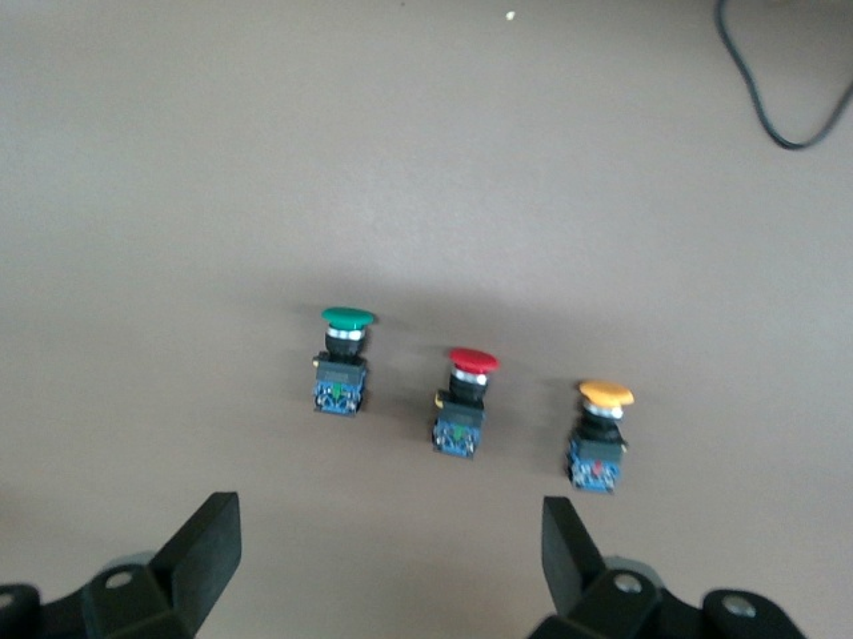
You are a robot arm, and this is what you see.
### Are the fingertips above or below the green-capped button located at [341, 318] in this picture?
In the picture, the fingertips are below the green-capped button located at [341, 318].

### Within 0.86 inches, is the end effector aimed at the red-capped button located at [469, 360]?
No

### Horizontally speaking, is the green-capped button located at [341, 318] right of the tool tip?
No

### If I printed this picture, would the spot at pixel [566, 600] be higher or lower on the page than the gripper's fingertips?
The spot at pixel [566, 600] is lower in the picture.

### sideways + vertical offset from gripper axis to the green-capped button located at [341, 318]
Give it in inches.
Aligning the claw with the green-capped button located at [341, 318] in the tool frame takes 2.0 inches to the left and 1.5 inches up.

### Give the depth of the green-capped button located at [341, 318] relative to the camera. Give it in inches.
The camera is 14.8 inches from the green-capped button located at [341, 318].

